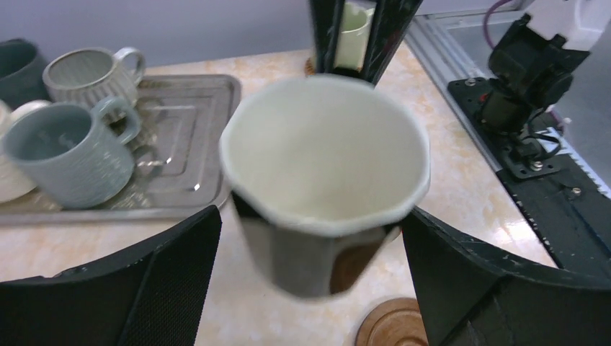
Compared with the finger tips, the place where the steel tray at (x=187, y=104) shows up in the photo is higher.
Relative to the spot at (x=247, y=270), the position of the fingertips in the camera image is higher.
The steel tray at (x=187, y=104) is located 0.403 meters from the end effector's fingertips.
